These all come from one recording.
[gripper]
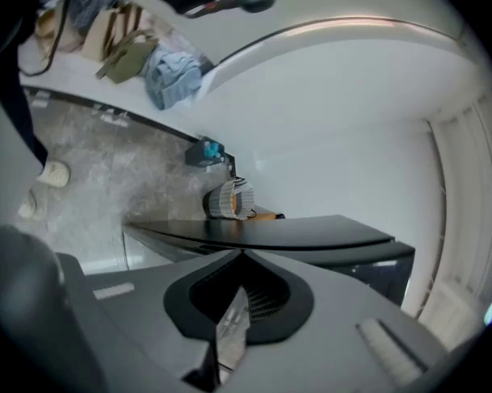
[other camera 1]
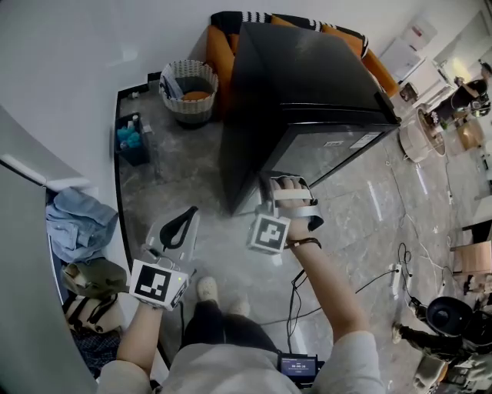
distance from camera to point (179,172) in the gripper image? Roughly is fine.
96 centimetres
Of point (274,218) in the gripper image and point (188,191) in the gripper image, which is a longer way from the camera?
point (274,218) in the gripper image
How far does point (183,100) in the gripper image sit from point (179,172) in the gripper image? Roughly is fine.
58 centimetres
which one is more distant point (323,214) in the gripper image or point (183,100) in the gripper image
point (323,214) in the gripper image
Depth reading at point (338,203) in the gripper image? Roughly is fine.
116 centimetres
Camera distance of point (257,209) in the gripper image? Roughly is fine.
157 centimetres
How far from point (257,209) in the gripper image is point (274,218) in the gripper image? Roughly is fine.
28 centimetres
